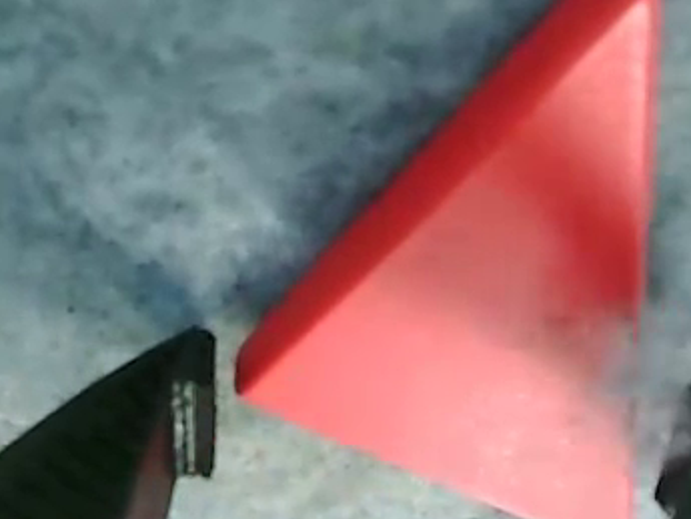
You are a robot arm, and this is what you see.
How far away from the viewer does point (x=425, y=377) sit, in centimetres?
11.0 centimetres.
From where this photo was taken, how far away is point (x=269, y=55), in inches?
3.5 inches.
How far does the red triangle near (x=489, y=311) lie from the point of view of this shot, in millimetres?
103 millimetres.
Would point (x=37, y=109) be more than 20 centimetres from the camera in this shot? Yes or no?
No.
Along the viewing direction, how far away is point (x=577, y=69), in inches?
3.2 inches.
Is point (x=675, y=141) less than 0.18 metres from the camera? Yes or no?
Yes.
